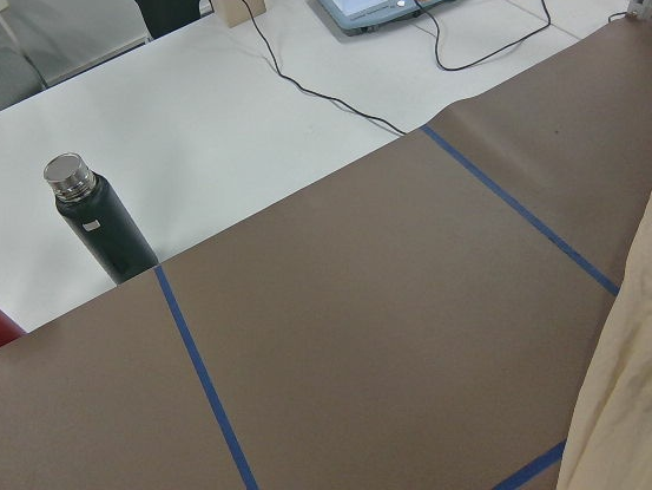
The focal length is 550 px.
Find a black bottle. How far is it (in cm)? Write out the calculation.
Position in the image: (87, 201)
Opposite edges: (74, 231), (120, 201)
Apparent size = sqrt((120 - 74)^2 + (231 - 201)^2) = 55 px
True size ≈ 6.7 cm
Distance from the camera = focal length * true size / apparent size = 550 * 6.7 / 55 = 67.0 cm
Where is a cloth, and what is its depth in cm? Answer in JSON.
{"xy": [608, 449], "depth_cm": 45.5}
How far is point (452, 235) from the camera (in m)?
0.628
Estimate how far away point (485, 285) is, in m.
0.580
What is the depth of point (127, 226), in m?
0.717
